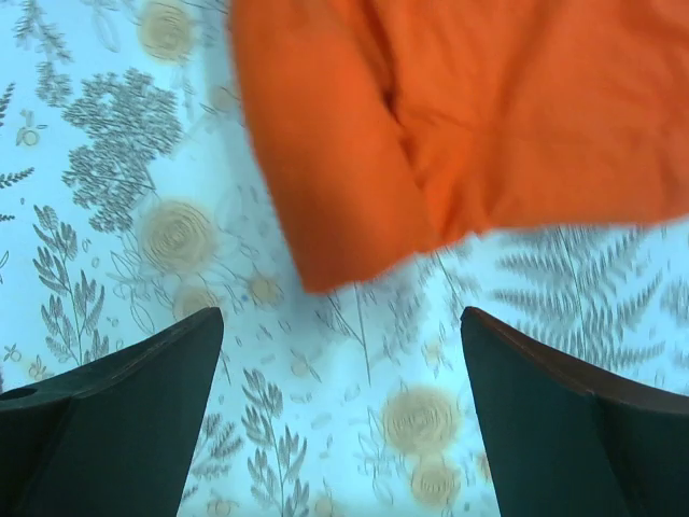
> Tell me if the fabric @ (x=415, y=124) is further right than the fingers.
yes
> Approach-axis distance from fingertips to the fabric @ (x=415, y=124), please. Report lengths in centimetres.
It's 10.3 centimetres.
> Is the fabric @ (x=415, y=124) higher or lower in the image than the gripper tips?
The fabric @ (x=415, y=124) is higher in the image.
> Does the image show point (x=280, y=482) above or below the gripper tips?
Point (x=280, y=482) appears below the gripper tips in the image.
